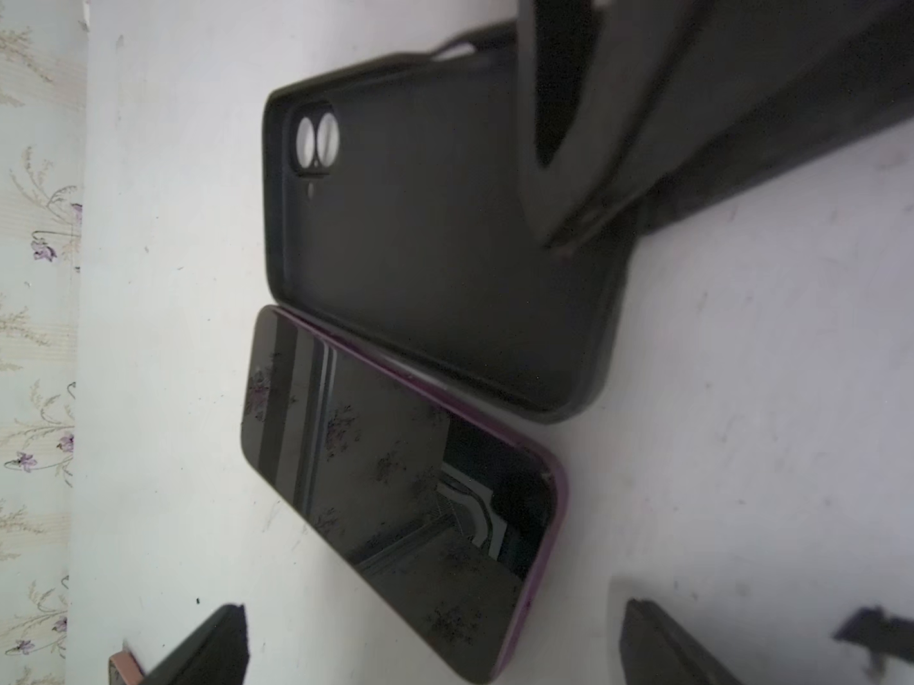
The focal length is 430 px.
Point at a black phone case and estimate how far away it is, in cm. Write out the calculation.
Pixel: (406, 258)
Edge pixels: (395, 54), (494, 404)
Size in pixels = √((494 − 395)² + (404 − 54)²) = 364 px
True size ≈ 10.7 cm
Distance from the camera = focal length × true size / size in pixels = 430 × 10.7 / 364 = 12.6 cm
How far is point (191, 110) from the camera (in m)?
0.25
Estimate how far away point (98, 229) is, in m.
0.38
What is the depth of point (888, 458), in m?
0.07
